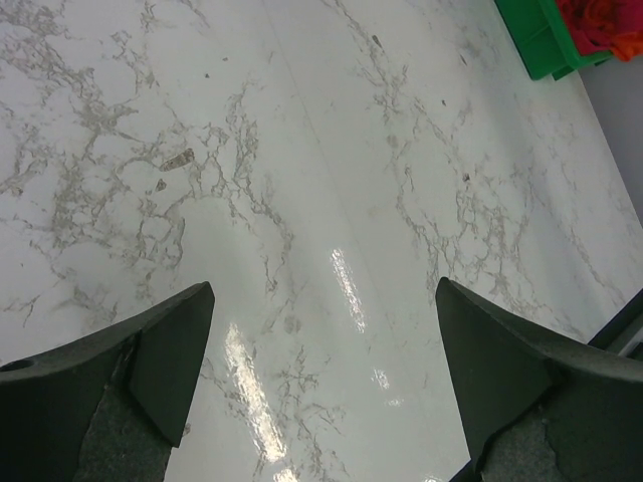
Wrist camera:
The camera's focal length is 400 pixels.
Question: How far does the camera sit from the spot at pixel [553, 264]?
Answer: 449 millimeters.

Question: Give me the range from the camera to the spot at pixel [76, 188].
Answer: 225 millimeters.

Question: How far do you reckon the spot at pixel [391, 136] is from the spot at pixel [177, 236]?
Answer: 214 millimeters.

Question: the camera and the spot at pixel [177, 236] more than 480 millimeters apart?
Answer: No.

